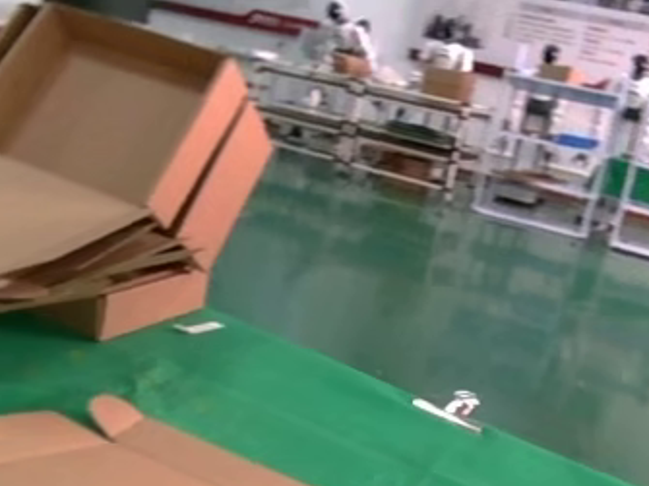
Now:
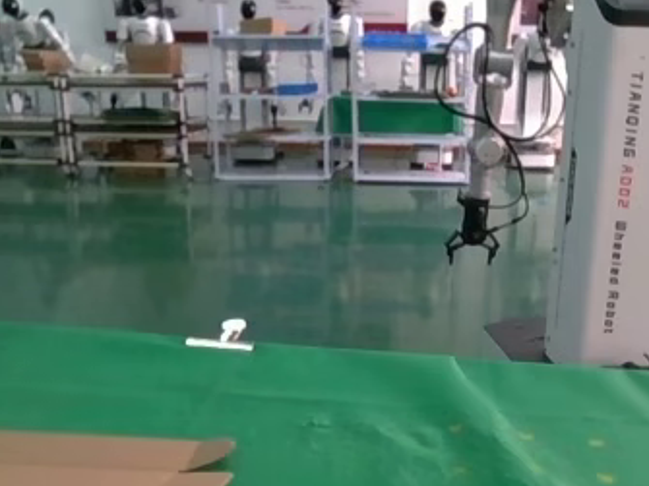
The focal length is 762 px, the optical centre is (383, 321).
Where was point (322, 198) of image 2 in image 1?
[571, 255]
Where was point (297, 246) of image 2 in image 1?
[533, 298]
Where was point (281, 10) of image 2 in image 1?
[583, 61]
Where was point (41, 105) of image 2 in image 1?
[335, 104]
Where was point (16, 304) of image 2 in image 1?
[262, 283]
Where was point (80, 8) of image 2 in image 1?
[394, 23]
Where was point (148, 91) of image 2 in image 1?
[433, 113]
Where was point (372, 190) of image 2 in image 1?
[626, 260]
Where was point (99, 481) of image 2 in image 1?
out of view
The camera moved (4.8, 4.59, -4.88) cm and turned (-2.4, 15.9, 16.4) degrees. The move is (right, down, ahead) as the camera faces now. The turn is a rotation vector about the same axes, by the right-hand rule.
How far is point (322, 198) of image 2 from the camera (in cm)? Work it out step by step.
Same point in image 1: (571, 255)
Lens distortion: small
Corrected for the turn = (571, 255) rotated by (2.4, -15.9, -16.4) degrees = (329, 205)
Shift in x = 329 − 322 = 7 px, too small to triangulate
Depth ≈ 470.6 cm
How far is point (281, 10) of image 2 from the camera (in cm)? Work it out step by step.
Same point in image 1: (583, 61)
Lens distortion: small
Corrected for the turn = (583, 61) rotated by (2.4, -15.9, -16.4) degrees = (286, 15)
Shift in x = 286 − 281 = 5 px, too small to triangulate
Depth ≈ 533.9 cm
